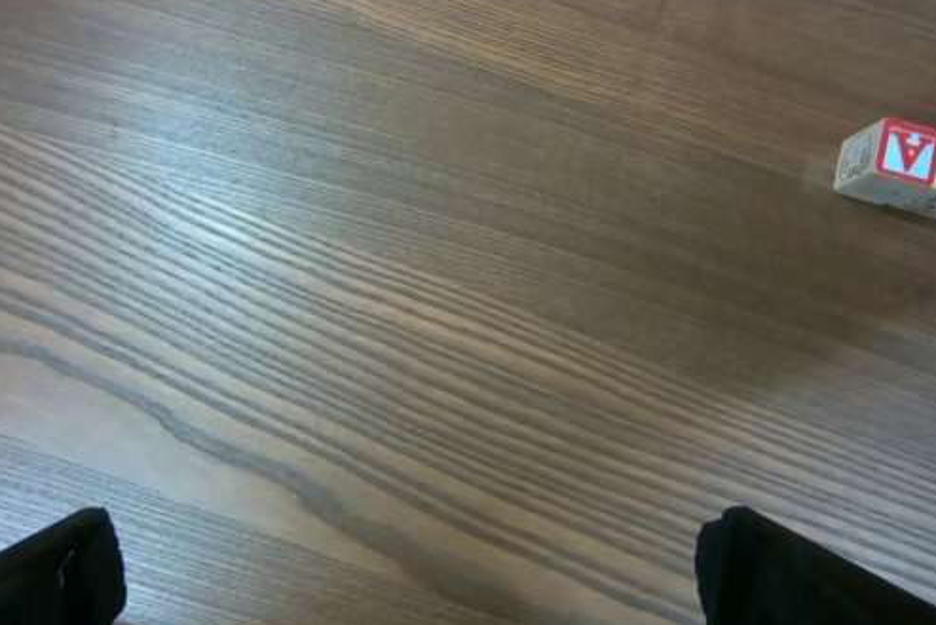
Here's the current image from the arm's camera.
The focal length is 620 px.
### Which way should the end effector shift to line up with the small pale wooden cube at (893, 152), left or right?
Compared with the jaws, the small pale wooden cube at (893, 152) is off to the right.

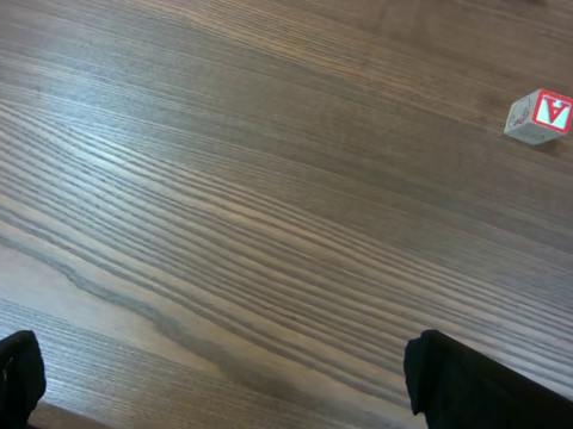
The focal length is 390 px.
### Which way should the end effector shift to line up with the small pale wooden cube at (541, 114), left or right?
Compared with the jaws, the small pale wooden cube at (541, 114) is off to the right.

